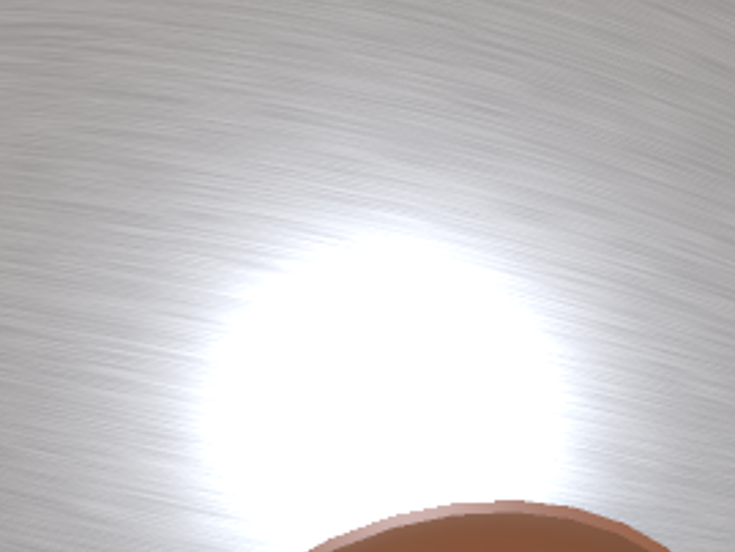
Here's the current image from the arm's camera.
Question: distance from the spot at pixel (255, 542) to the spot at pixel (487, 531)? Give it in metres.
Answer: ~0.070 metres

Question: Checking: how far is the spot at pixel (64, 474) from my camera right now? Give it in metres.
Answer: ~0.192 metres

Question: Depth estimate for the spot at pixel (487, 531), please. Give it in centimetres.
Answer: ~17.5 centimetres

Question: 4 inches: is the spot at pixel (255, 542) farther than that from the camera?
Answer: yep

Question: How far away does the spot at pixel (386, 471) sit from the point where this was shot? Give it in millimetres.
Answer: ~199 millimetres

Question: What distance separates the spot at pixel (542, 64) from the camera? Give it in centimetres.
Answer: ~20.2 centimetres

